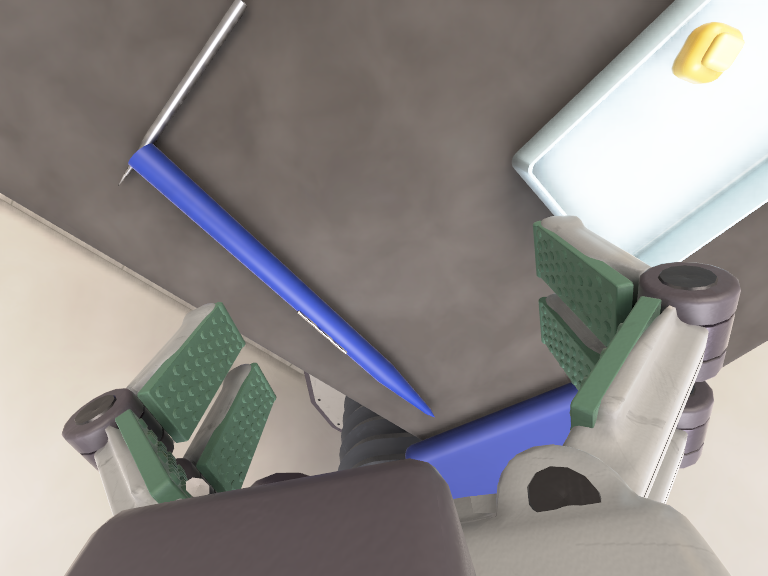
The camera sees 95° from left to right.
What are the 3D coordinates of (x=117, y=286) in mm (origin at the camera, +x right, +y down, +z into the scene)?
(-766, -4, 1015)

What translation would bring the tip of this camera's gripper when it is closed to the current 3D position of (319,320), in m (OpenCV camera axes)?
(-0.047, 0.011, 0.116)

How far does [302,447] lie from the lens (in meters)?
1.07

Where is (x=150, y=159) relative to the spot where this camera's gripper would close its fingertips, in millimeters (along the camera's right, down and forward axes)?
(-132, -85, 63)

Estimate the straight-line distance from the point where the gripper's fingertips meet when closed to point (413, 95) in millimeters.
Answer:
139

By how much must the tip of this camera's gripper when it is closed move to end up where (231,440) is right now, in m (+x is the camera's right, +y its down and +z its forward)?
(-0.052, 0.038, -0.017)

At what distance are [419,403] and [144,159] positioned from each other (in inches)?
10.16

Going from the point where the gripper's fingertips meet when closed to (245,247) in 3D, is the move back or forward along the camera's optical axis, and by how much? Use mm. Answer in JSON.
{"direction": "forward", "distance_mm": 89}

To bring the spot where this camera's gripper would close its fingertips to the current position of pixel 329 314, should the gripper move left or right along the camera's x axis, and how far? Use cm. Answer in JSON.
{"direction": "left", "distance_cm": 4.1}

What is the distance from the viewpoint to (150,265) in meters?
0.25

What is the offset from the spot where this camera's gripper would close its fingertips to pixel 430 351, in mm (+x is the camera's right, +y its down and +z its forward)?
(37, 40, 155)

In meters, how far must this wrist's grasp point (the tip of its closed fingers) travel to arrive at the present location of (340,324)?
0.13

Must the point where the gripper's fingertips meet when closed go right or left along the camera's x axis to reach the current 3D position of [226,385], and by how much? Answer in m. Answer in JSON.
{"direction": "left", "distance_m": 0.062}

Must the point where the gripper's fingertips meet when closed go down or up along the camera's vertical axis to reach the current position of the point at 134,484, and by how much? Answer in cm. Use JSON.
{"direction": "down", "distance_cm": 2.4}

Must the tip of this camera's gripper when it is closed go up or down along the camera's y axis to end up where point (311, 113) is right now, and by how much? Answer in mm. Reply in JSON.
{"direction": "up", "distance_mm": 113}

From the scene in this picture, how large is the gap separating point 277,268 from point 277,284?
11 millimetres

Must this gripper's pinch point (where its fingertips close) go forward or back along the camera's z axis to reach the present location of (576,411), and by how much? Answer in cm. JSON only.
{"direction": "back", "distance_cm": 8.0}

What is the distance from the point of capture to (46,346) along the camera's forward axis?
2.581ft

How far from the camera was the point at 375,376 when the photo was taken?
28.0cm
